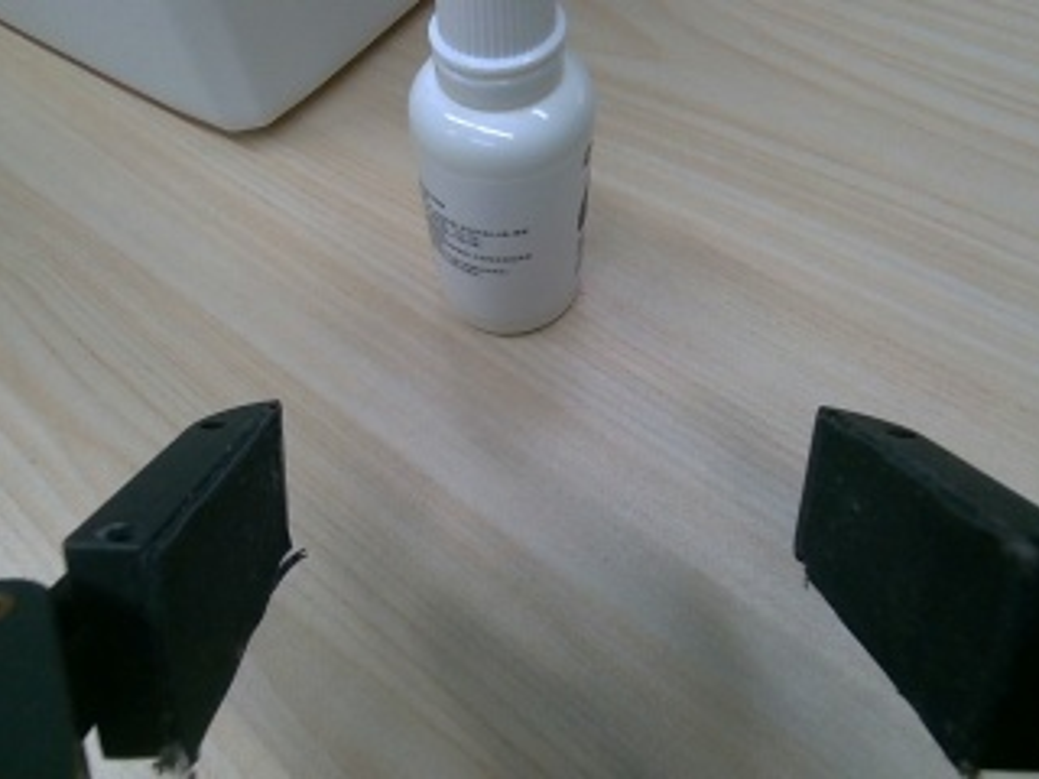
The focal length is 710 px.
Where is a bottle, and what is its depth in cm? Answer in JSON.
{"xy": [501, 105], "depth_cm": 10.8}
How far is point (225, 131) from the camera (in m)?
0.19
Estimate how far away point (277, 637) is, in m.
0.12
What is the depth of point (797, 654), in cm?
11.7
